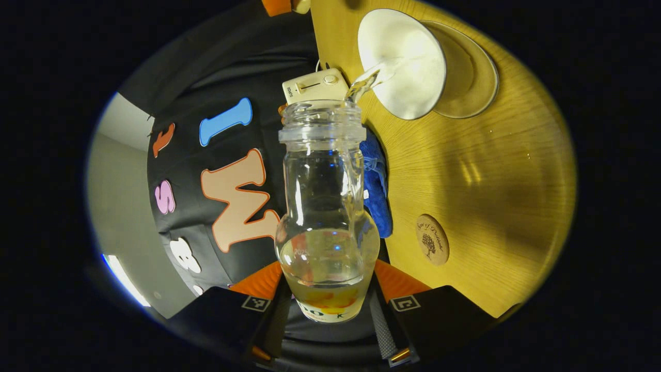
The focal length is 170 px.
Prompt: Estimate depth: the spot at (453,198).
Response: Around 14.7 centimeters.

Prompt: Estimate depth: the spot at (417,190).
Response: Around 22.8 centimeters.

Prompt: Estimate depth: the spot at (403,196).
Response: Around 29.1 centimeters.

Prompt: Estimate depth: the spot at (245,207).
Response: Around 51.5 centimeters.

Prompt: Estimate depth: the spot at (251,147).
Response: Around 52.0 centimeters.

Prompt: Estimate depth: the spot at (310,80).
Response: Around 31.2 centimeters.

